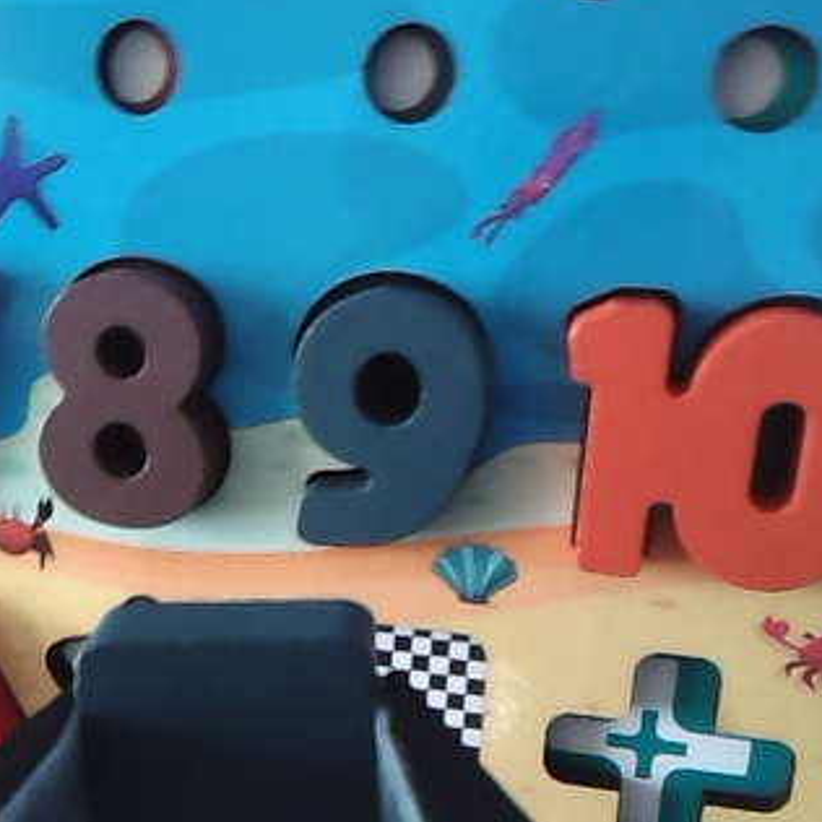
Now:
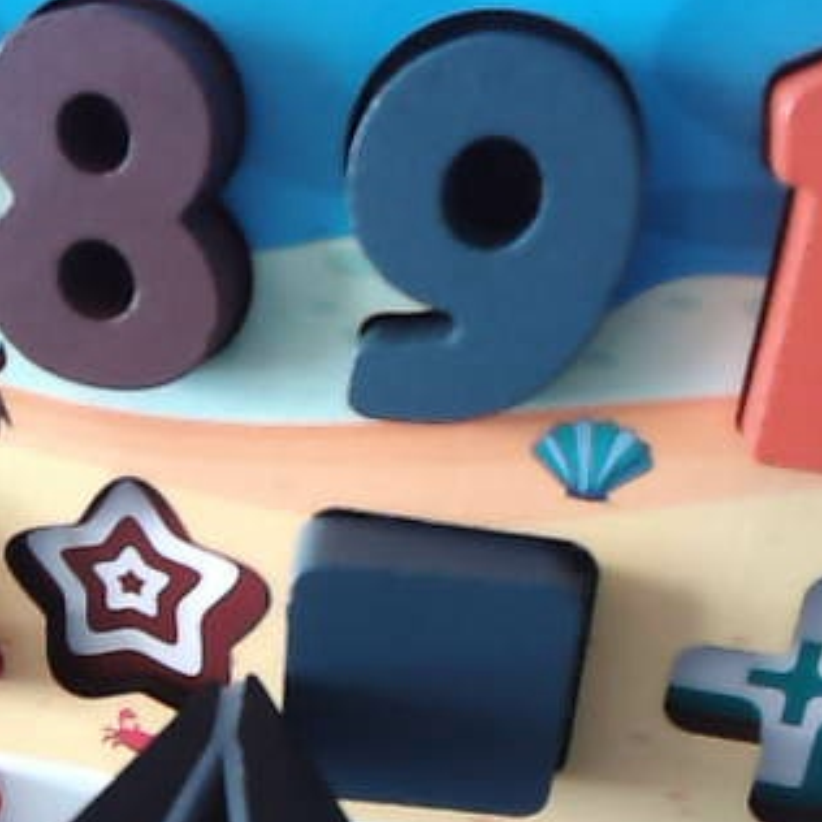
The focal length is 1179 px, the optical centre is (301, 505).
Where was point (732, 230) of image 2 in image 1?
[554, 411]
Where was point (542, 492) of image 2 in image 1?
[441, 598]
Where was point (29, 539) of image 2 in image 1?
[65, 646]
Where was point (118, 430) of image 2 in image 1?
[132, 560]
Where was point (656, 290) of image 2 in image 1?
[507, 452]
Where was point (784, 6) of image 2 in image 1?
[574, 268]
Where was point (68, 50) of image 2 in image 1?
[105, 298]
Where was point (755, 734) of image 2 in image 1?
[616, 785]
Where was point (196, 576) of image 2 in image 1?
hidden
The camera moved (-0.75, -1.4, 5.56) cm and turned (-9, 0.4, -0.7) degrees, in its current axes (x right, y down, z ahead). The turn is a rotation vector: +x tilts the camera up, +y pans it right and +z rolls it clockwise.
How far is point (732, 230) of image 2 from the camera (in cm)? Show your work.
Match in image 1: (554, 411)
Lens distortion: small
Corrected for the turn = (554, 411) rotated by (9, -0.4, 0.7) degrees = (554, 224)
Disparity in x = 554 − 732 = -178 px
Pixels from centre = 554 − 301 = 253 px
Depth = (focal length × move right − pixels from centre × move ahead) / disparity = (1179 × (-0.75) − 253 × 5.56) / (-178) = (-884.25 − 1406.68) / (-178) = -2290.93 / (-178) = 12.9 cm
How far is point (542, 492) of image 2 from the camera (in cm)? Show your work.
Match in image 1: (441, 598)
Lens distortion: small
Corrected for the turn = (441, 598) rotated by (9, -0.4, 0.7) degrees = (433, 414)
Disparity in x = 433 − 542 = -109 px
Pixels from centre = 433 − 301 = 132 px
Depth = (focal length × move right − pixels from centre × move ahead) / disparity = (1179 × (-0.75) − 132 × 5.56) / (-109) = (-884.25 − 733.92) / (-109) = -1618.17 / (-109) = 14.8 cm
